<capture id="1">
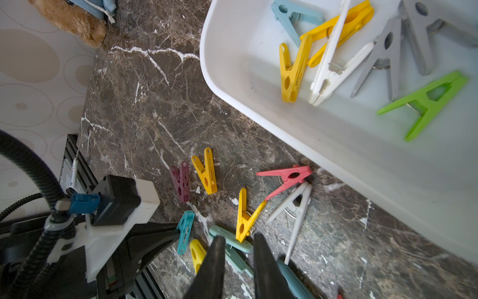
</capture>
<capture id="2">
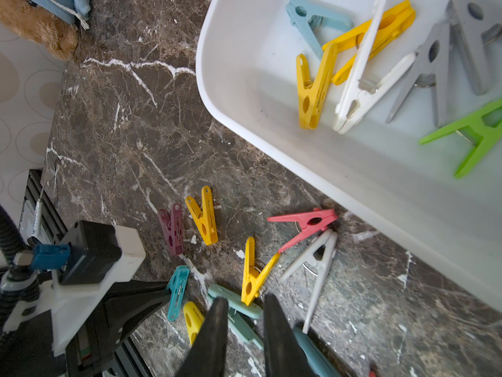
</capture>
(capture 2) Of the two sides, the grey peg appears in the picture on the right.
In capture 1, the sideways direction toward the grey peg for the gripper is right.
